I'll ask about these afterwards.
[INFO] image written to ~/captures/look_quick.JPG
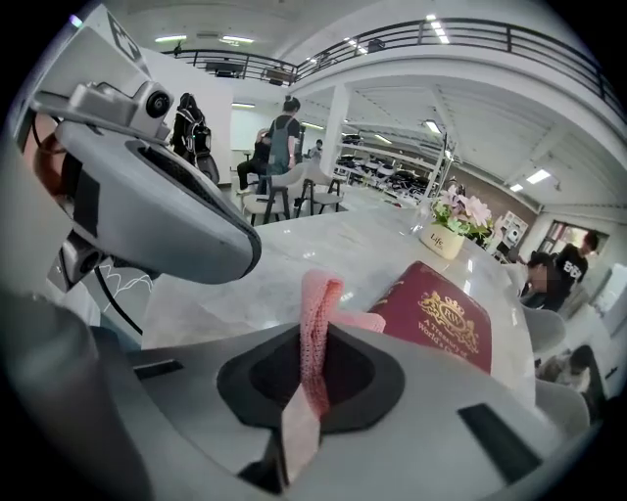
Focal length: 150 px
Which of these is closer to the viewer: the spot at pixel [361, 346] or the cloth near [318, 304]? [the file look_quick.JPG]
the spot at pixel [361, 346]

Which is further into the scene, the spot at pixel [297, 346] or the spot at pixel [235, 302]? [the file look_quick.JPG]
I'd go with the spot at pixel [235, 302].

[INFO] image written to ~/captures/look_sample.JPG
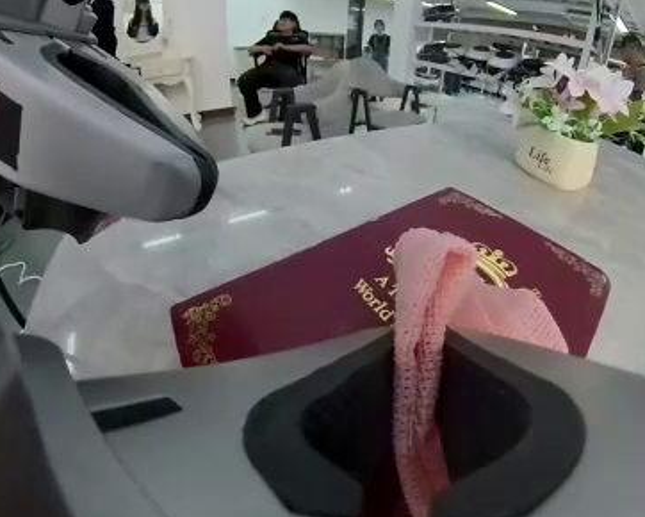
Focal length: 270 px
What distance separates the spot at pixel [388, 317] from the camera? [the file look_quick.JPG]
It's about 12.8 cm away.

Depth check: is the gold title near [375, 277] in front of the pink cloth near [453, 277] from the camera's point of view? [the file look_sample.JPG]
No

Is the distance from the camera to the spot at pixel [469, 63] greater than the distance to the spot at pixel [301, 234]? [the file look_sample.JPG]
Yes

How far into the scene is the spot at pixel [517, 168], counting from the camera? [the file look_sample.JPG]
Roughly 32.7 cm from the viewpoint.

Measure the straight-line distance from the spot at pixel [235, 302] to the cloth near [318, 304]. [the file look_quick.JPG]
That's roughly 12.3 cm.

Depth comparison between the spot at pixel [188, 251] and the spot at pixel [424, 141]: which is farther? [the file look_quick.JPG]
The spot at pixel [424, 141] is further.

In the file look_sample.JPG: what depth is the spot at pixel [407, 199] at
I'd estimate 28.5 cm.

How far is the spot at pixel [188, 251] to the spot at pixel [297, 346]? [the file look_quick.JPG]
roughly 7.7 cm

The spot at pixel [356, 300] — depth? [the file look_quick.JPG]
Its depth is about 19.4 cm.

